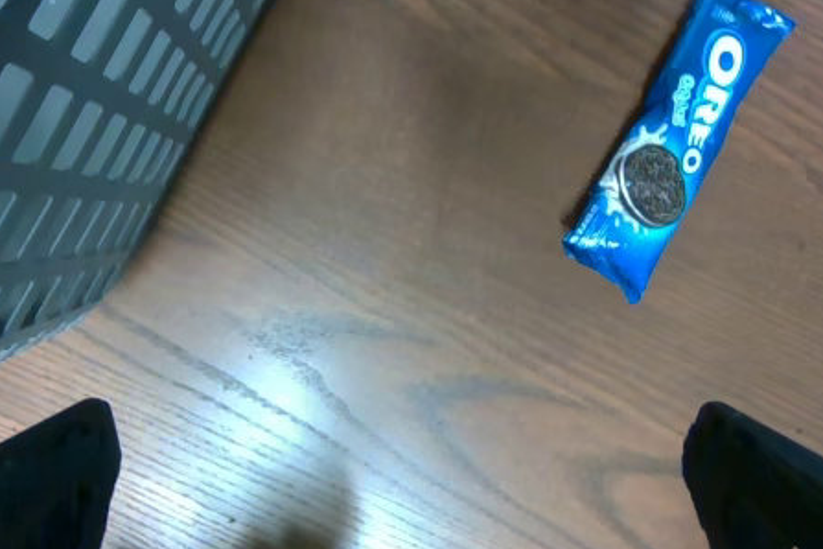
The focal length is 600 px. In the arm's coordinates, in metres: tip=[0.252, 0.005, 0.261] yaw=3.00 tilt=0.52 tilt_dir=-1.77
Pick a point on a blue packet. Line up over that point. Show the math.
Blue packet: at (735, 30)
Where the gripper would land: (380, 308)
Error right in the image: about 0.210 m
Error up in the image: about 0.168 m
Image right, in the arm's axes = (cos(yaw), sin(yaw)) = (cos(3.00), sin(3.00)) = (-0.990, 0.141)
Image up, in the arm's axes = (-sin(yaw), cos(yaw)) = (-0.141, -0.990)
Move = error right * image right + error up * image up = 0.210 * (-0.990, 0.141) + 0.168 * (-0.141, -0.990) = (-0.232, -0.137) m
Goal = tip + move = (0.252, 0.005) + (-0.232, -0.137) = (0.020, -0.132) m
Length of the move = sqrt((-0.232)^2 + (-0.137)^2) = 0.269 m
Lined up already (within 0.02 m)? 0.269 >= 0.02, so no
